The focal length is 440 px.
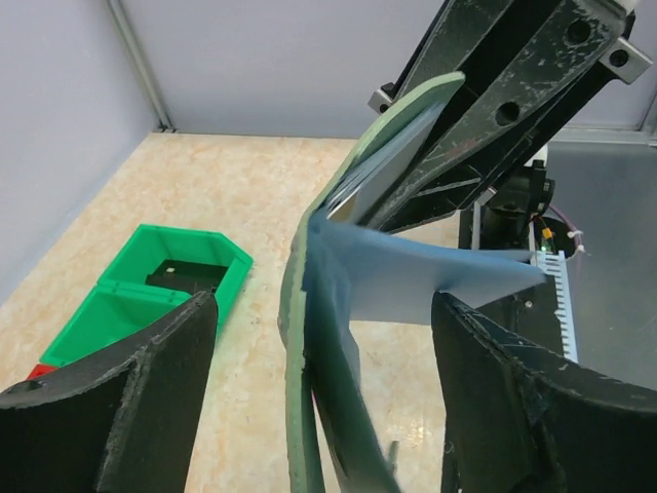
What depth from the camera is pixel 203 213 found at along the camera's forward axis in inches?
31.58

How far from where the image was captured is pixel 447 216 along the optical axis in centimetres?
21.8

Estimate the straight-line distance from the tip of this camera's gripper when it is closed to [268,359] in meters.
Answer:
0.463

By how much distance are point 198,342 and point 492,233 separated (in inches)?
23.34

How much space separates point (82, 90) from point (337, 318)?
92.4 cm

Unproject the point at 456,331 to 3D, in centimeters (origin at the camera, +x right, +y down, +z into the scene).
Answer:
(3.4, 2.3, 12.0)

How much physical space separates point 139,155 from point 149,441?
38.59 inches

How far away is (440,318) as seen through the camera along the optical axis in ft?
0.446

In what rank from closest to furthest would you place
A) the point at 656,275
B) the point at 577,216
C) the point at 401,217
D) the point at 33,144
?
the point at 401,217 → the point at 656,275 → the point at 577,216 → the point at 33,144

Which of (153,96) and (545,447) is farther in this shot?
(153,96)

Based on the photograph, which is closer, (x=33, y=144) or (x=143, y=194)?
(x=33, y=144)

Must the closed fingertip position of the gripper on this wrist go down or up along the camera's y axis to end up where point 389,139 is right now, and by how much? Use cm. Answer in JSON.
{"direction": "up", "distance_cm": 5.3}

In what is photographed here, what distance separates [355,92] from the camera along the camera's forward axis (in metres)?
0.902

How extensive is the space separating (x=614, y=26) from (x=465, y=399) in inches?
5.07

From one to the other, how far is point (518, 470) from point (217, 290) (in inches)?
22.30

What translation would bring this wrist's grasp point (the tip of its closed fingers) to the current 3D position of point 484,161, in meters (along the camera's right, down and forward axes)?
(0.068, -0.055, 0.040)

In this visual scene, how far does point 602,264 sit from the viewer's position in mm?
621

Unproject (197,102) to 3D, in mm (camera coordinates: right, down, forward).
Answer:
(-303, -333, 1019)

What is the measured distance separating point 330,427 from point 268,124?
96.1 centimetres

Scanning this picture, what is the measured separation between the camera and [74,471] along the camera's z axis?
6.5 cm

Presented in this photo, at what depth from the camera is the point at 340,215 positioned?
0.437 ft

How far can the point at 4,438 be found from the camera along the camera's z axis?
5.1cm

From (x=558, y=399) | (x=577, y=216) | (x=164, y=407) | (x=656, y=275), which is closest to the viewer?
(x=558, y=399)

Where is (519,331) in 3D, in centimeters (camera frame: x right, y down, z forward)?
(24.3, 10.7, 56.3)

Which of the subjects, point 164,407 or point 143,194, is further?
point 143,194

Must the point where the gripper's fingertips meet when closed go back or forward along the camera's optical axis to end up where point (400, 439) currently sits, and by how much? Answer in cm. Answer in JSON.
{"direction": "forward", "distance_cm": 34.9}

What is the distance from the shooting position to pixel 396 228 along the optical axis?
0.192 m
